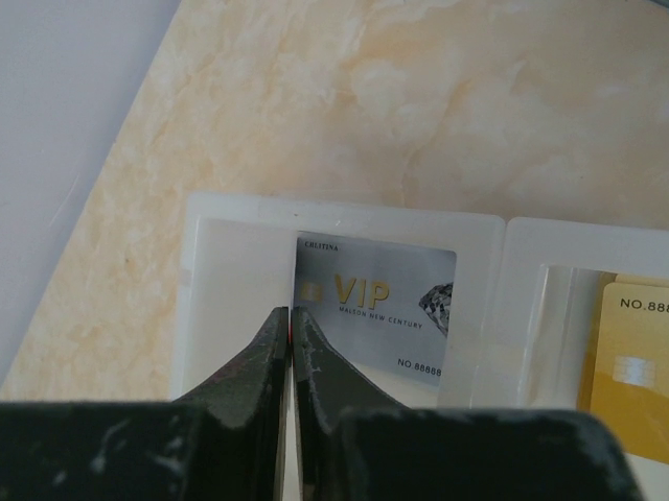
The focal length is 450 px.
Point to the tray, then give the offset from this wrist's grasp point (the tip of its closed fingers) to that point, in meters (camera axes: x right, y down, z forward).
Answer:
(487, 225), offset (0.053, -0.028, -0.030)

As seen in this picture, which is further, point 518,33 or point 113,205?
point 113,205

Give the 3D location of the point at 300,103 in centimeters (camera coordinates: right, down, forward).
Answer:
(-1.9, -8.0, 24.6)

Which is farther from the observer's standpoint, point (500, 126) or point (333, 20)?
point (333, 20)

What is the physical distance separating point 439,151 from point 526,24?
5.9cm

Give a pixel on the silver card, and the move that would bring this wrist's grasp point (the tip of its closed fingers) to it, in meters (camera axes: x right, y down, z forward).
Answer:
(383, 303), offset (0.034, 0.000, 0.039)

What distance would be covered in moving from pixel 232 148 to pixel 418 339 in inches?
6.45

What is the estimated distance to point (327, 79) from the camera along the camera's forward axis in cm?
23.7

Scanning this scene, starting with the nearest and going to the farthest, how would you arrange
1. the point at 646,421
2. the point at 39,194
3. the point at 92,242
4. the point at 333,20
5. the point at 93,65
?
the point at 646,421
the point at 333,20
the point at 93,65
the point at 39,194
the point at 92,242

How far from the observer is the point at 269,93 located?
0.846 ft

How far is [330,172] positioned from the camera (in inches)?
9.24

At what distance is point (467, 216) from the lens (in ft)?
0.398

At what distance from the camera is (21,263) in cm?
36.5

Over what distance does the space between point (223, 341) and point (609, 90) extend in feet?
0.569

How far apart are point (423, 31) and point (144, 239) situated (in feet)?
0.747

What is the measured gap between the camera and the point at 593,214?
174mm

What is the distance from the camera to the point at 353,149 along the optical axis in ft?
0.748

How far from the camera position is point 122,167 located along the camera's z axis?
0.334 metres

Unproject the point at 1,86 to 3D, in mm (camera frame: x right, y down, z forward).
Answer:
(-206, -102, 264)
